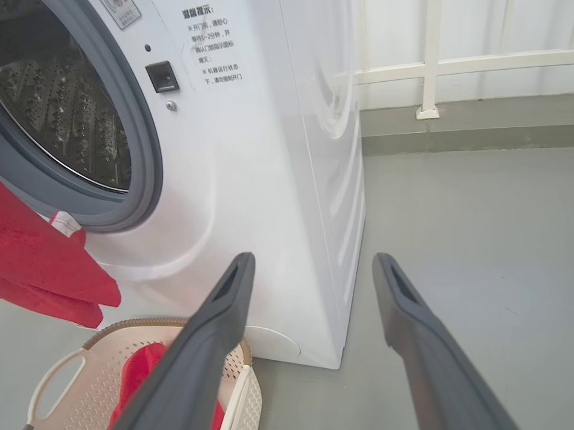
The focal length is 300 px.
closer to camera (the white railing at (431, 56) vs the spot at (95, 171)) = spot at (95, 171)
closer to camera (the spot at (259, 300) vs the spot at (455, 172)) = spot at (259, 300)
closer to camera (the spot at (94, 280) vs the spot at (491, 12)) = spot at (94, 280)
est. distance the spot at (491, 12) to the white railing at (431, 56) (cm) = 18.5
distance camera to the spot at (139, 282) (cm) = 41.4
